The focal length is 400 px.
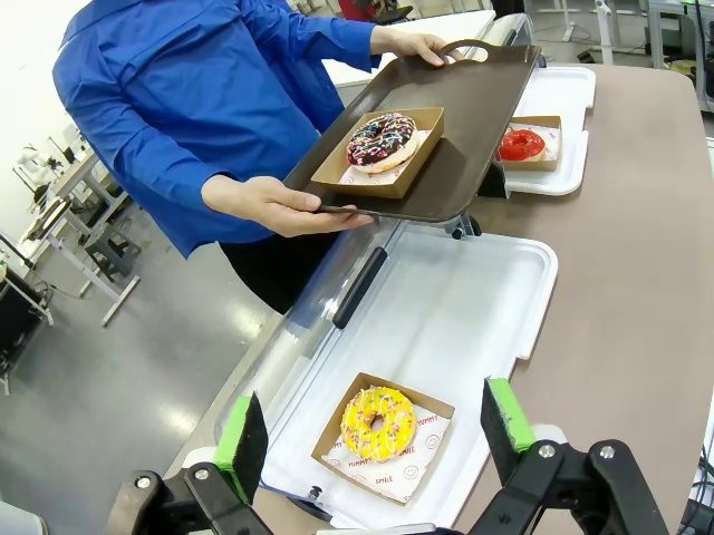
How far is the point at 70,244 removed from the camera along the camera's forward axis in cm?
413.1

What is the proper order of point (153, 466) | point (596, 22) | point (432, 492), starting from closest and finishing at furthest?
point (432, 492) → point (153, 466) → point (596, 22)

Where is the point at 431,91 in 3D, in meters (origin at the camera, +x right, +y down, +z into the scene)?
(0.115, -0.280, 0.573)

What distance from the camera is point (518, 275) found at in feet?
1.784

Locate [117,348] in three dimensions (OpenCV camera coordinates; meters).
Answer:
(-1.673, 0.526, 2.459)

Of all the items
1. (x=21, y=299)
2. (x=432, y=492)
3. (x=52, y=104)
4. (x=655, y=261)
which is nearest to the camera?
(x=432, y=492)

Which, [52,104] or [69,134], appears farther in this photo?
[52,104]

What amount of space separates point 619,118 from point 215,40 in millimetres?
788

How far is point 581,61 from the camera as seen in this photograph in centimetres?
239.7

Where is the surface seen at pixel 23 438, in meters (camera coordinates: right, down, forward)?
(-2.721, 1.354, 2.285)

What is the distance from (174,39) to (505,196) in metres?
0.621

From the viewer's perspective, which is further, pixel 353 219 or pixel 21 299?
pixel 21 299

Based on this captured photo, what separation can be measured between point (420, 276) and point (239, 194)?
30.3 centimetres

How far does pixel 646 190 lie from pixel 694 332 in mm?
267

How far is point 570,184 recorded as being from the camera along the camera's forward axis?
577 millimetres

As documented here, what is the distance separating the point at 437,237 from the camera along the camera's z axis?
2.108ft

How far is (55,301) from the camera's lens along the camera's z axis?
11.481 ft

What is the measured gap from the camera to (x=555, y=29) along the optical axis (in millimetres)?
2880

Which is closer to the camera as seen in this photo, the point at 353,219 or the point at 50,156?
the point at 353,219

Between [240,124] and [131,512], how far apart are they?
2.222ft

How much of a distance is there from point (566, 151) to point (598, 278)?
0.281m

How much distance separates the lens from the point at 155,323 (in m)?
2.452

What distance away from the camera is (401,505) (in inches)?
15.79
